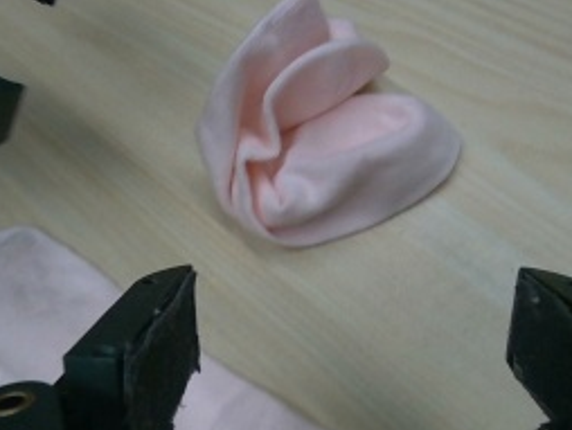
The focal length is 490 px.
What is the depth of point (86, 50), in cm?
23.1
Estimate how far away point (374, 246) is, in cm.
17.3
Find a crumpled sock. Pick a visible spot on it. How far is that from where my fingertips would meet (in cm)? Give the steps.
Where the fingertips would meet: pixel (348, 296), depth ≈ 11.2 cm
Crumpled sock: pixel (329, 142), depth ≈ 17.4 cm
Forward = object depth - fingertip depth = 17.4 - 11.2 = 6.2 cm
Right of the fingertips ≈ -0.2 cm
Down from the fingertips ≈ -5.1 cm
Distance = sqrt(forward^2 + right^2 + down^2) = sqrt(6.2^2 + (-0.2)^2 + (-5.1)^2) = 8.0 cm
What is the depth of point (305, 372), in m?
0.159
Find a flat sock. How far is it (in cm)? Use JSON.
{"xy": [25, 302], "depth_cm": 18.1}
